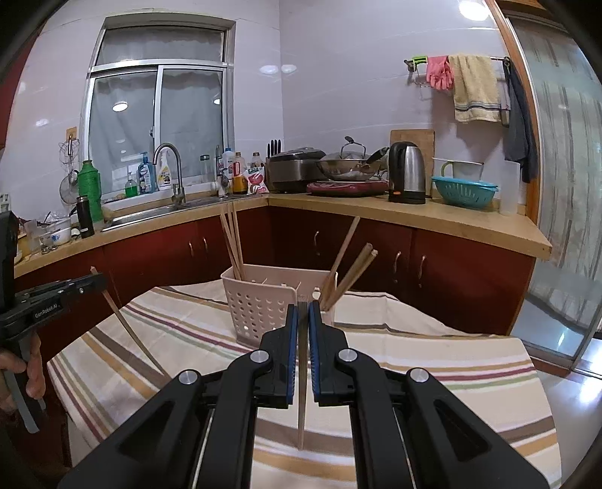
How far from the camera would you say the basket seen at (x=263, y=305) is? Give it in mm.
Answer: roughly 352 mm
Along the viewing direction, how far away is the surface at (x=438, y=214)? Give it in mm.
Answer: roughly 583 mm
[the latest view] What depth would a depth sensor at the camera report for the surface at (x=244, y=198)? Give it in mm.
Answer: roughly 1071 mm
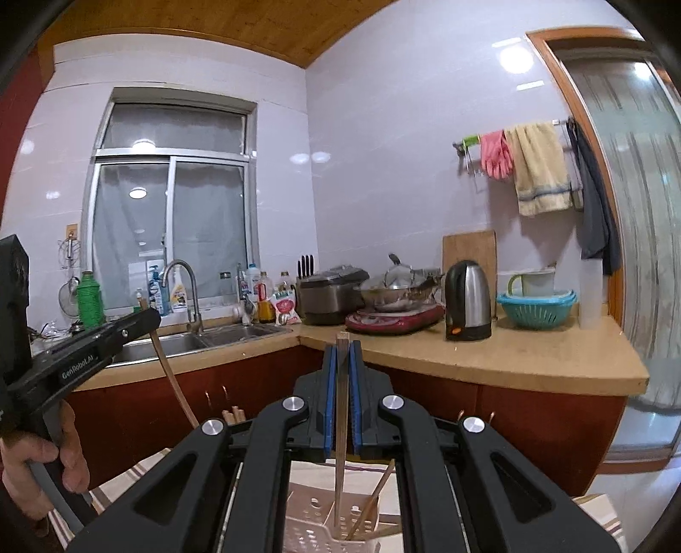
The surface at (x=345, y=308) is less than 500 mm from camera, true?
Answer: no
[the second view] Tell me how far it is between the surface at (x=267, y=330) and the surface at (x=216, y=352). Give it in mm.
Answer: roughly 346 mm
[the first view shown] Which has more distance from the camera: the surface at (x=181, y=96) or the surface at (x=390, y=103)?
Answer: the surface at (x=181, y=96)
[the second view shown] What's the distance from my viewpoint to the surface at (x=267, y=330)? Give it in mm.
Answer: roughly 1156 mm
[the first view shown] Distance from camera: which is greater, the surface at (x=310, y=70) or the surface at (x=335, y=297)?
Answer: the surface at (x=310, y=70)
